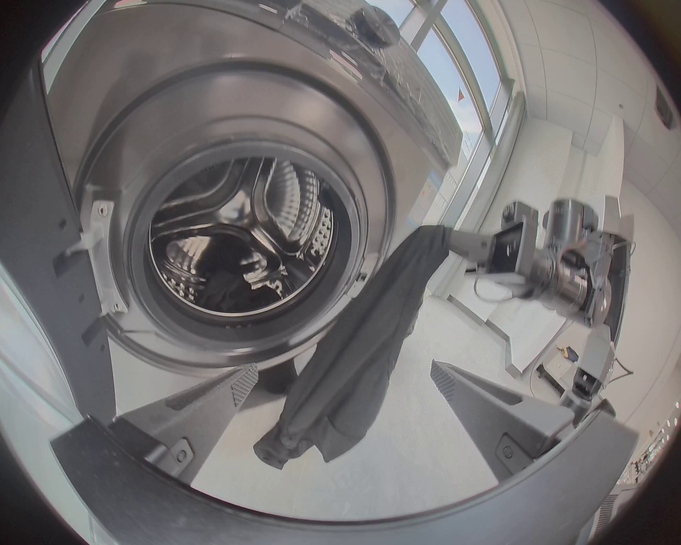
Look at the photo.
Behind the surface at 406,205, at a greater camera distance, sits the drum at pixel 219,284, by 96 millimeters.
As the crow flies, the drum at pixel 219,284 to the surface at 287,341 is 220 millimeters.
Measured point to point, the surface at 202,143 and the surface at 449,136 are 372 millimeters apart.
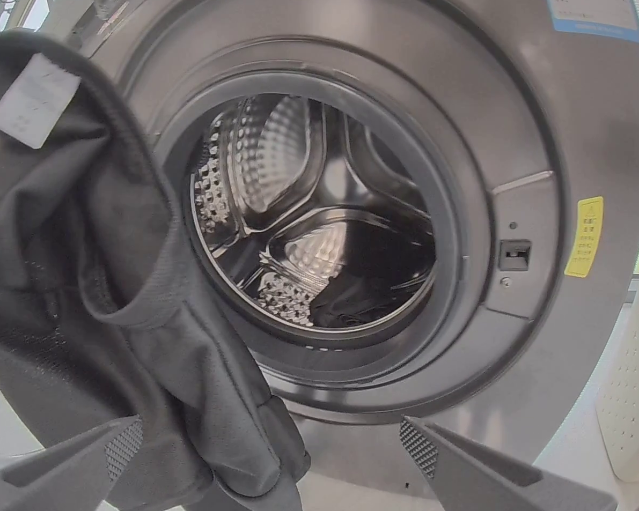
As the crow flies, the surface at 379,509 to the surface at 114,65 is 711 millimeters.
Measured point to point, the surface at 157,39 and the surface at 329,36 are 147 millimeters apart.
